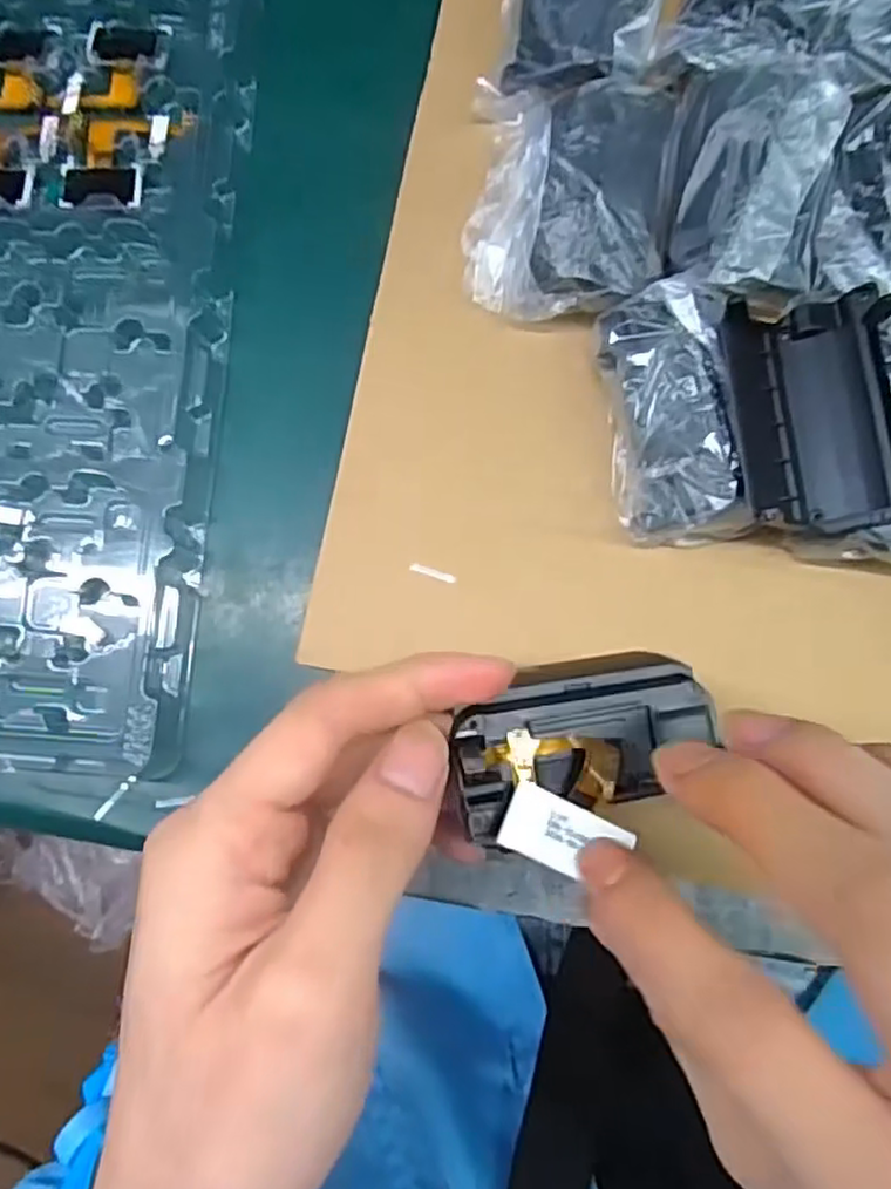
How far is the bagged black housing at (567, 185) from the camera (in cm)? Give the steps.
Opposite edges: (567, 90), (567, 316)
Actual size: about 7.5 cm
Size in the image = 316 - 90 = 226 px
Focal length: about 800 px
Distance = focal length * actual size / size in the image = 800 * 7.5 / 226 = 26.5 cm
